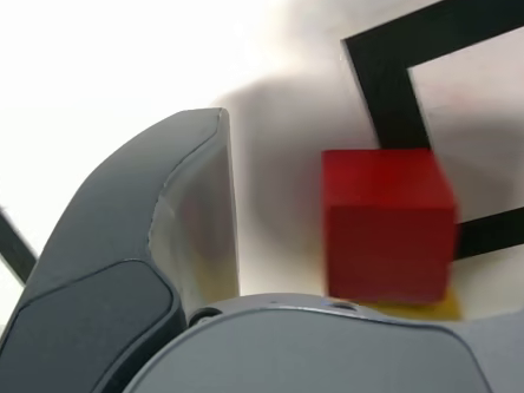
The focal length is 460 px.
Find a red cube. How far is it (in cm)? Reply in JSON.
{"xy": [390, 213], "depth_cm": 14.0}
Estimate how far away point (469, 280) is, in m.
0.197
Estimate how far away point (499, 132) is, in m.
0.166
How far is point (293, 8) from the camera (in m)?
0.157
